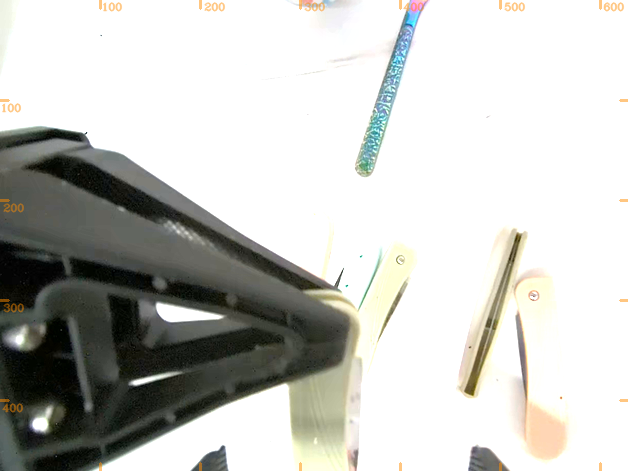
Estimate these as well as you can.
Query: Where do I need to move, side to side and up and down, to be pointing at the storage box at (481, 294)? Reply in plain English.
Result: Correction is 2.6 inches right and 0.0 inches up.
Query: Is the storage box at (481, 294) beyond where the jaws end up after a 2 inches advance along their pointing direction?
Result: Yep
